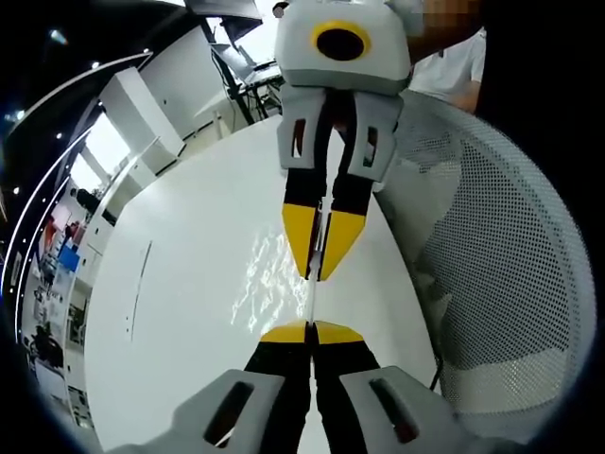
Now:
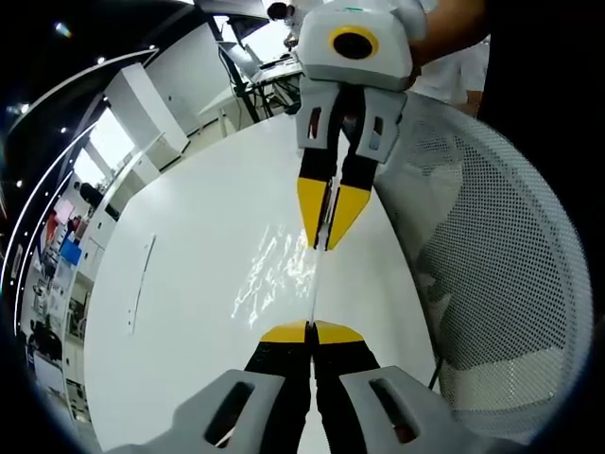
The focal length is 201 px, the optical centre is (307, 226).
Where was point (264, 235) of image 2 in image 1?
[256, 237]
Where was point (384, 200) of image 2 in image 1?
[381, 201]
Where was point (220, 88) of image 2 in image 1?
[215, 90]
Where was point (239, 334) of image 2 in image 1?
[237, 339]
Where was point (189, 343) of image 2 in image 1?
[188, 349]
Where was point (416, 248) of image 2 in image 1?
[414, 248]
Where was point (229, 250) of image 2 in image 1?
[225, 254]
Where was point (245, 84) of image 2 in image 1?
[238, 86]
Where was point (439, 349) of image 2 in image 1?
[439, 349]
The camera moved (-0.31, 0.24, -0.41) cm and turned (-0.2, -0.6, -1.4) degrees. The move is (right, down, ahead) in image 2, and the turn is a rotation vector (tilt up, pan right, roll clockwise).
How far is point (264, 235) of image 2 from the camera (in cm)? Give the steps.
Same point in image 1: (256, 237)
Lens distortion: small
Without the rotation = (256, 237) rotated by (0.2, 0.6, 1.4) degrees = (258, 235)
Disparity in x = 258 - 264 = -6 px, too small to triangulate
Depth by eye: about 33.4 cm
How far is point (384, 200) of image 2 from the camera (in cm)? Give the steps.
Same point in image 1: (381, 201)
Lens distortion: small
Without the rotation = (381, 201) rotated by (0.2, 0.6, 1.4) degrees = (384, 202)
Disparity in y = 202 - 200 = 2 px, too small to triangulate
Depth by eye: about 31.3 cm
